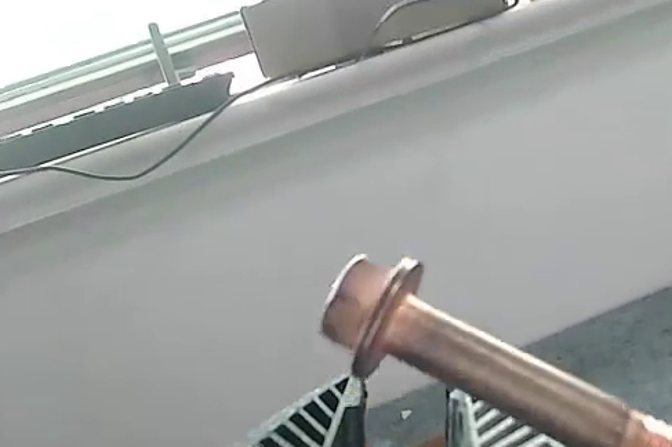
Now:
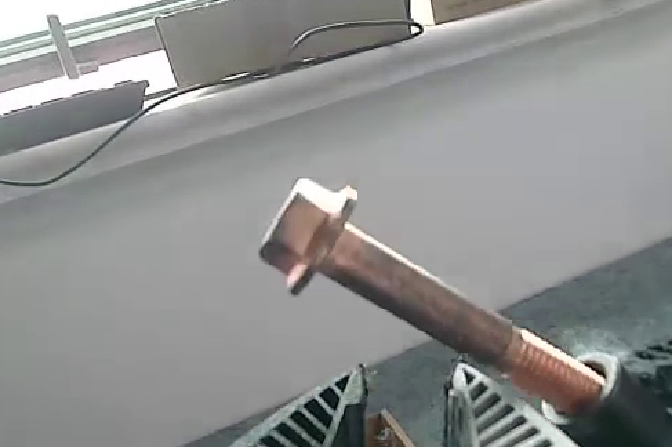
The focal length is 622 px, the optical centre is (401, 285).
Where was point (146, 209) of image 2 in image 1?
[233, 203]
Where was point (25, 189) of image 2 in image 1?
[113, 184]
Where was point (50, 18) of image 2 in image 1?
[151, 26]
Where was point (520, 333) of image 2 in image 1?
moved
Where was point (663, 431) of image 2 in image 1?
moved
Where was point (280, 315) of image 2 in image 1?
hidden
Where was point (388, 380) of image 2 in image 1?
hidden
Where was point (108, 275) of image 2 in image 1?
[196, 271]
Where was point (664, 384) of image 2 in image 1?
moved
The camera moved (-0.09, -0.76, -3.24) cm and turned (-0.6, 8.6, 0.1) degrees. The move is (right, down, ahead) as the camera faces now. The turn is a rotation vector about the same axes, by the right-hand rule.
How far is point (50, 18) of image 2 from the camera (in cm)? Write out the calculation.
Match in image 1: (151, 26)
Lens distortion: small
With the camera's turn undone = (151, 26) rotated by (0.6, -8.6, -0.1) degrees = (33, -1)
Parallax in y = -1 − 18 = -19 px
Pixels from centre = -1 − 285 = -286 px
Depth = (focal length × move down − pixels from centre × move ahead) ÷ parallax = (622 × (-0.76) − (-286) × (-3.24)) ÷ (-19) = (-472.72 − 926.64) ÷ (-19) = -1399.36 ÷ (-19) = 73.7 cm
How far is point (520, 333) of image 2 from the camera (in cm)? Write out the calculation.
Match in image 1: it moved, so can't triangulate
Depth ≈ 12.0 cm
